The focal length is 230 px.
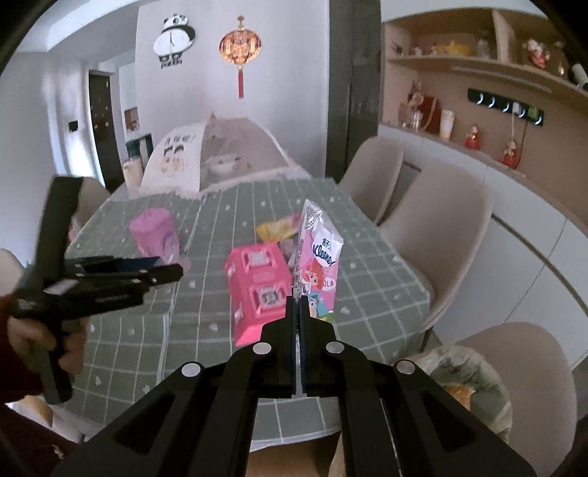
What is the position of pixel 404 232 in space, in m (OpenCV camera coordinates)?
(0.470, -0.062, 0.897)

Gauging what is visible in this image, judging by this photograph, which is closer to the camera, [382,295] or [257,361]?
[257,361]

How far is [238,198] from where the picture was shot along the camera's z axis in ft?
2.15

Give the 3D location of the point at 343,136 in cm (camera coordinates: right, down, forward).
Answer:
(41.1, -93.3, 172.2)

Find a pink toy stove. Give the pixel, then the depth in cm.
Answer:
[257,282], 32.8 cm

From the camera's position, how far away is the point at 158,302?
334 mm

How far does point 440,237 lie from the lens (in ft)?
2.44

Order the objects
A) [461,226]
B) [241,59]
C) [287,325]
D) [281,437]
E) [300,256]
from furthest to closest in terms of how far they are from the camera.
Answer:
1. [241,59]
2. [461,226]
3. [281,437]
4. [300,256]
5. [287,325]

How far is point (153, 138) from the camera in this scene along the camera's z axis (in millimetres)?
1640

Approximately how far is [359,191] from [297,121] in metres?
1.20

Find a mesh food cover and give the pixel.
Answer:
[217, 157]

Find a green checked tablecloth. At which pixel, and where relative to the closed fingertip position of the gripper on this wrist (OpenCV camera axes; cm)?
(367,278), offset (12.9, 2.0, 25.9)

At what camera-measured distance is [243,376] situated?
0.06 m

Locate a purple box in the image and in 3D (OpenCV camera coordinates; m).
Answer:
(154, 233), at (-0.258, -0.026, 0.363)

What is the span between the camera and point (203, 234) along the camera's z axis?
0.50 meters

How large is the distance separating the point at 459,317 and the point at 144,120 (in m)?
2.73

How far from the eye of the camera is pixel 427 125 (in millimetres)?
1115

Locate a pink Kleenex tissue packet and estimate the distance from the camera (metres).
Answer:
(318, 257), 0.149 metres

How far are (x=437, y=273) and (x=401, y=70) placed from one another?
4.253 ft

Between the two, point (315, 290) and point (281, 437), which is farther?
point (281, 437)

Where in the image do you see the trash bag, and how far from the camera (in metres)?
(463, 382), 0.195 metres

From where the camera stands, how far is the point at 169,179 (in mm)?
716

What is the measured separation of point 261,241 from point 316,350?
40.5 cm
